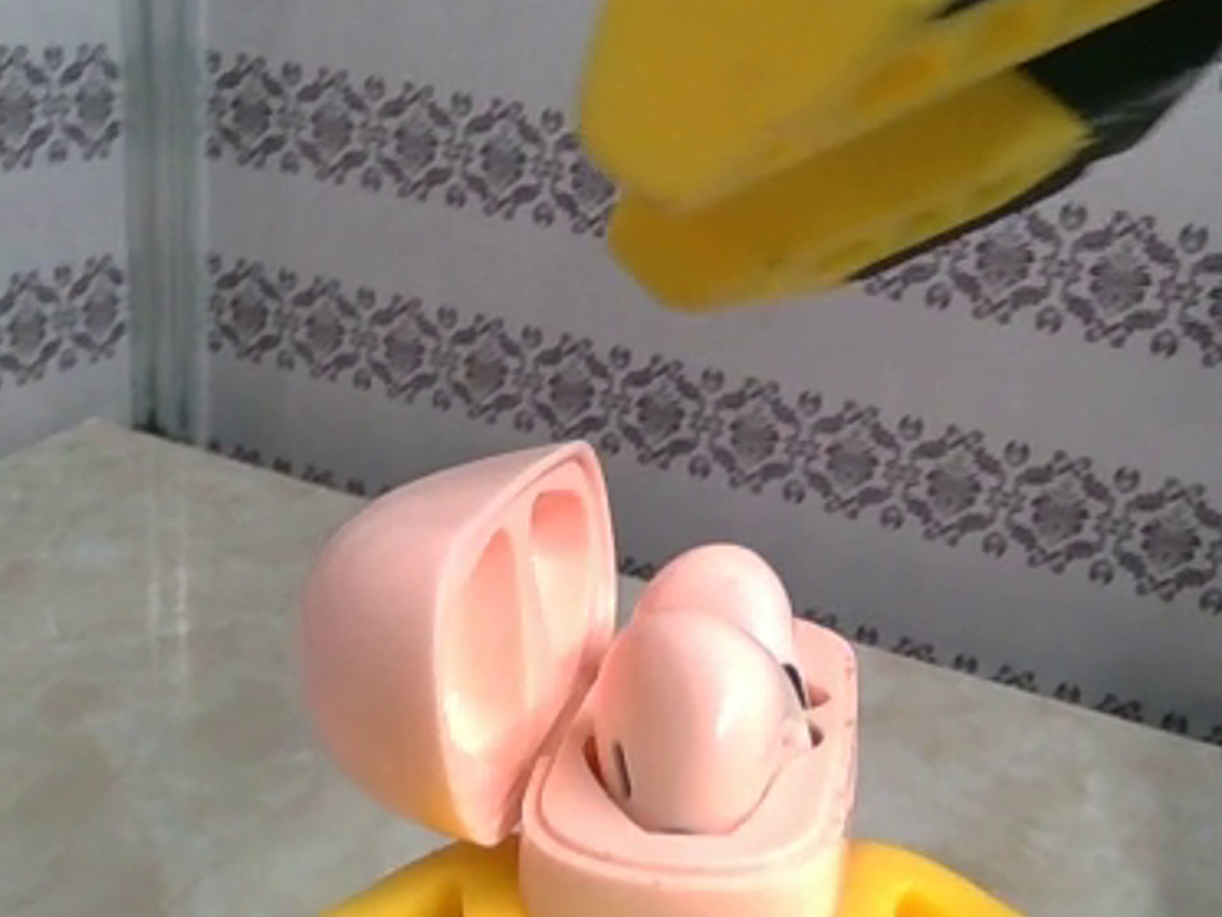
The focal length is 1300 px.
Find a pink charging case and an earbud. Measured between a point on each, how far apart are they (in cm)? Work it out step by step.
Pink charging case: pixel (458, 622), depth ~ 8.0 cm
Earbud: pixel (691, 698), depth ~ 7.6 cm
Gap across the image ~ 1.5 cm
Depth gap = 8.0 - 7.6 = 0.4 cm
Total distance = sqrt(gap across the image**2 + depth gap**2) = sqrt(1.5**2 + 0.4**2) = 1.6 cm
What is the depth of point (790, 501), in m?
0.769
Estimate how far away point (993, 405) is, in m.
0.708
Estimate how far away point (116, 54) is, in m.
0.803
